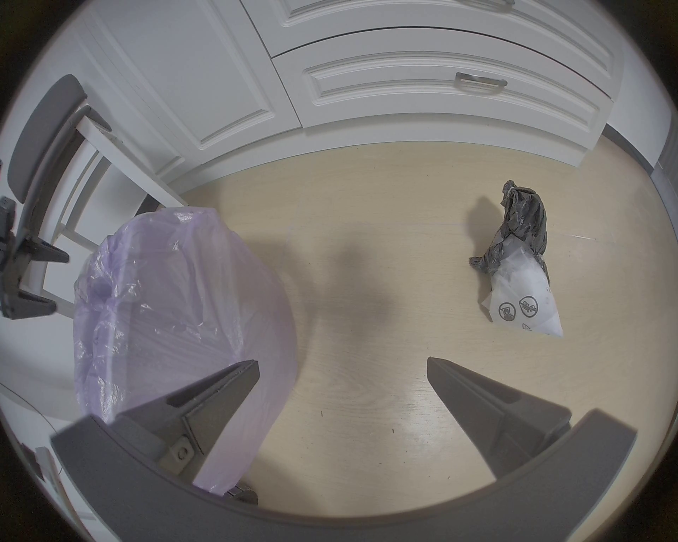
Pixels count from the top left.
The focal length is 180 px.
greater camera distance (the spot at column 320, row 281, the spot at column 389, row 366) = the spot at column 320, row 281
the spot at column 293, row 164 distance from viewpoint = 458mm
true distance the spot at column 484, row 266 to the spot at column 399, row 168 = 267mm
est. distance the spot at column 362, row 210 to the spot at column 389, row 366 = 267mm
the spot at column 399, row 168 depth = 356mm
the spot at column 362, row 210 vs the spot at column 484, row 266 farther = the spot at column 362, row 210
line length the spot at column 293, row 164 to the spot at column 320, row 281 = 362mm
